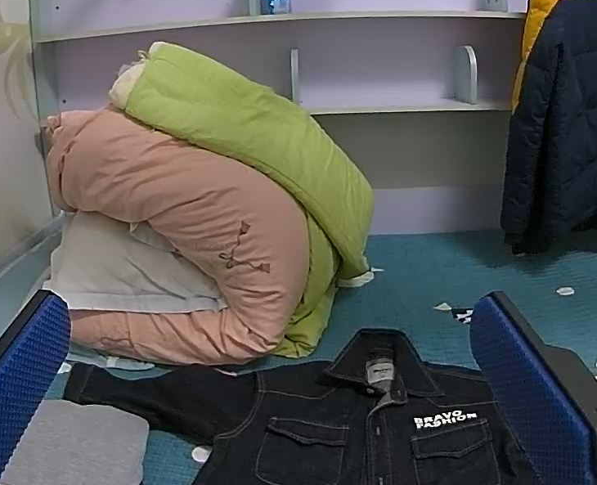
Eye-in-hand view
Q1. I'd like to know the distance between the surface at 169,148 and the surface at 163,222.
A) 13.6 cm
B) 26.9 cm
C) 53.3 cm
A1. A) 13.6 cm

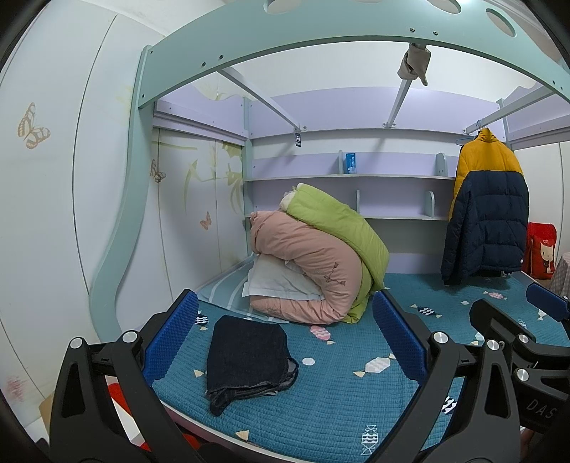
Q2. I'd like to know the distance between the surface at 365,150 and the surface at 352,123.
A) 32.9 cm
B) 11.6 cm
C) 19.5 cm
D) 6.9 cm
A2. C) 19.5 cm

